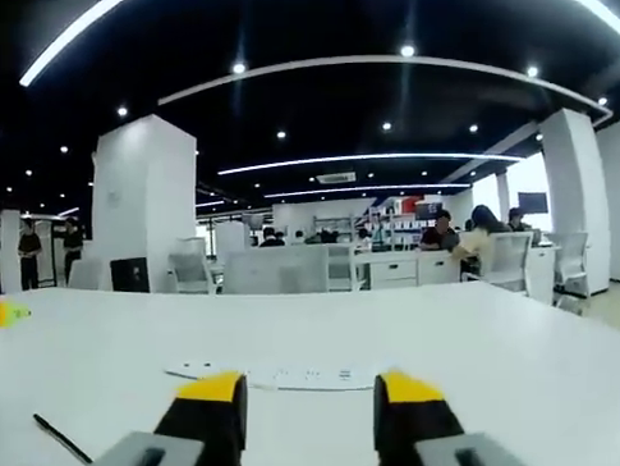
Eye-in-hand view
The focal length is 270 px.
From the lens, the surface at (313, 63) is about 7.6 feet away.
Of the surface at (459, 147) and the surface at (398, 278), the more distant from the viewpoint is the surface at (459, 147).
From the viewpoint of this photo, the surface at (235, 181) is 17.5 feet away.
As the crow flies, the surface at (313, 63) to the surface at (442, 222) is 8.0 feet.
The camera sees the surface at (156, 159) at a depth of 8.8 feet.
The surface at (442, 222) is at a depth of 10.4 feet.
In camera coordinates, the surface at (513, 261) has a depth of 5.5 feet.
